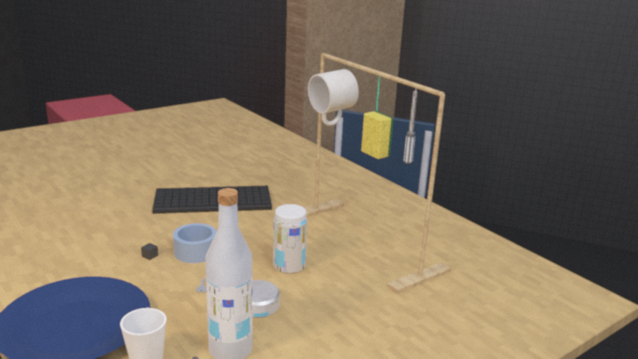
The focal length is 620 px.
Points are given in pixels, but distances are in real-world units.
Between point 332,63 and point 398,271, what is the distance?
1.644 m

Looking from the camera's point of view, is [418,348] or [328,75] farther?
[328,75]

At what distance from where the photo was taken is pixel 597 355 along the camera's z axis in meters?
2.518

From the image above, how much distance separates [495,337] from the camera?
3.762ft

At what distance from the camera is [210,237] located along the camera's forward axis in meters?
1.353

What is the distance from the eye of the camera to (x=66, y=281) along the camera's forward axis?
4.002ft

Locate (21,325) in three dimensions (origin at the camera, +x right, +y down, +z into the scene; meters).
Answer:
(-0.534, 0.262, 1.108)

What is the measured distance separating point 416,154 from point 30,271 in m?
1.633

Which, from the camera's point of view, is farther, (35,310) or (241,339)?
(35,310)

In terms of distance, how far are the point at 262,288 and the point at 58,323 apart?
0.375 meters

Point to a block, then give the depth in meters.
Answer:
[149,251], 1.339 meters

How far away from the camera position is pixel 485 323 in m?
1.188

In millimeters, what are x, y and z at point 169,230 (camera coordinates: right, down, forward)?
(-356, 121, 1475)

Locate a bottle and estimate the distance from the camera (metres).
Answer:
(229,285), 0.995 metres

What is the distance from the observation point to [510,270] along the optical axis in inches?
53.99

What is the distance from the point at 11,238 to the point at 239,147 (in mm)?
782

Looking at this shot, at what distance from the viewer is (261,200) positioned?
1612 mm

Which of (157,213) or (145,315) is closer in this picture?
(145,315)

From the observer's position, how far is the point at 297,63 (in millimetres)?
2766

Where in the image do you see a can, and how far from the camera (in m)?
(264, 298), 1.171 m

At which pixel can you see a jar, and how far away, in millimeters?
(290, 238), 1280 millimeters
